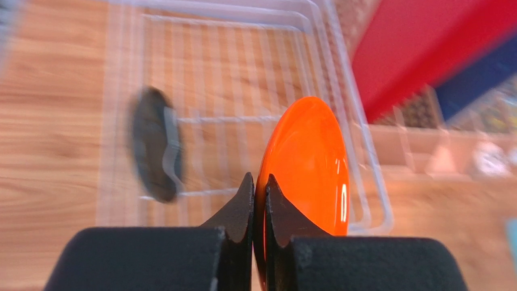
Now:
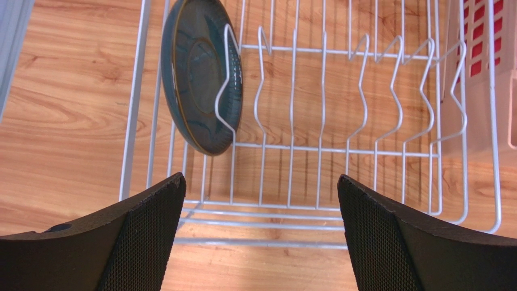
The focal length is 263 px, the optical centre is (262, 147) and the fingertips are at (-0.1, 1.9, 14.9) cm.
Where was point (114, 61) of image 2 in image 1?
[67, 140]
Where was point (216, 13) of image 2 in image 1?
[160, 101]
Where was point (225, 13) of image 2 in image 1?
[166, 99]
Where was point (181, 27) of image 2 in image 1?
[139, 114]
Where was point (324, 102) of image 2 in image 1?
[246, 155]
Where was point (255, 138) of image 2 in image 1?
[198, 188]
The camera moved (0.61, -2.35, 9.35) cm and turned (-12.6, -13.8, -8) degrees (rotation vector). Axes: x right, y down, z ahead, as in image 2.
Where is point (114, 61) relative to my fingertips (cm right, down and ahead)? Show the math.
In image 1: (67, 140)
Lens distortion: small
Corrected for the turn = (67, 140) rotated by (12.6, 13.8, 8) degrees = (153, 65)
Parallax in x = 153 - 114 = 39 px
Pixels from centre = 153 - 262 = -109 px
Depth = (focal length × move right - pixels from centre × move ahead) / parallax = (263 × 0.61 - (-109) × 9.35) / 39 = (160.43 - (-1019.15)) / 39 = 1179.58 / 39 = 30.2 cm
Right of the camera ≈ -17.2 cm
Down from the camera ≈ -10.1 cm
Offset = (right, down, depth) - fingertips = (-17.2, -10.1, 30.2) - (-0.1, 1.9, 14.9) = (-17.1, -12.0, 15.3) cm
If I closed now, would that point be between the fingertips? no
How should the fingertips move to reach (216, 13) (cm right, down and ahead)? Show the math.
In image 1: (160, 101)
Lens distortion: small
Corrected for the turn = (160, 101) rotated by (12.6, 13.8, 8) degrees = (235, 33)
Parallax in y = 33 - 13 = 20 px
Pixels from centre = 33 - 147 = -114 px
Depth = (focal length × move down - pixels from centre × move ahead) / parallax = (263 × (-2.35) - (-114) × 9.35) / 20 = (-618.05 - (-1065.9)) / 20 = 447.85 / 20 = 22.4 cm
Right of the camera = (x - centre x) × depth / focal length = (216 - 262) × 22.4 / 263 = -3.9 cm
Down from the camera = (y - centre y) × depth / focal length = (13 - 147) × 22.4 / 263 = -11.4 cm
Offset = (right, down, depth) - fingertips = (-3.9, -11.4, 22.4) - (-0.1, 1.9, 14.9) = (-3.8, -13.3, 7.5) cm
If I closed now, would that point be between the fingertips? no
